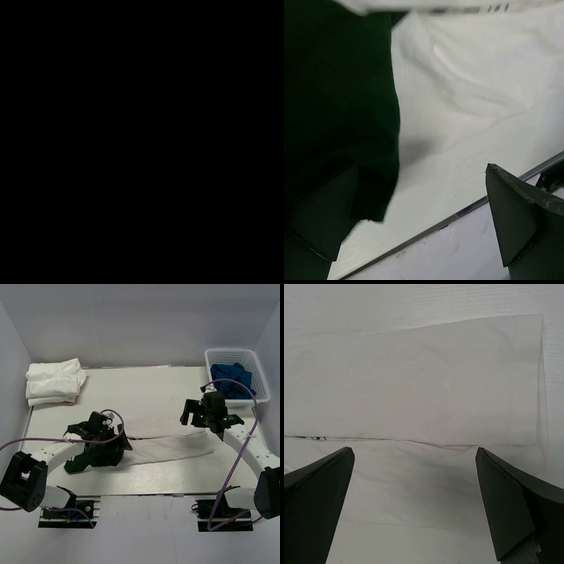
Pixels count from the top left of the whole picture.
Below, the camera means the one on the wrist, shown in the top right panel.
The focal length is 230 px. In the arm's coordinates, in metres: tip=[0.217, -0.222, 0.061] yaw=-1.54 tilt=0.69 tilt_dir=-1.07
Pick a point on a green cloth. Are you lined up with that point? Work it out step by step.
Green cloth: pixel (317, 105)
Spot straight below the gripper: (399, 147)
Error right in the picture ≈ -0.045 m
Error up in the picture ≈ 0.043 m
Picture right, in the arm's axes = (cos(yaw), sin(yaw)) = (cos(-1.54), sin(-1.54)) = (0.031, -1.000)
Picture up, in the arm's axes = (-sin(yaw), cos(yaw)) = (1.000, 0.031)
Move = error right × picture right + error up × picture up = -0.045 × (0.031, -1.000) + 0.043 × (1.000, 0.031) = (0.042, 0.046) m
New position = tip + move = (0.217, -0.222) + (0.042, 0.046) = (0.259, -0.176) m
Length of the move = √(0.042² + 0.046²) = 0.062 m
Lined up (within 0.02 m)? 0.062 ≥ 0.02, so no
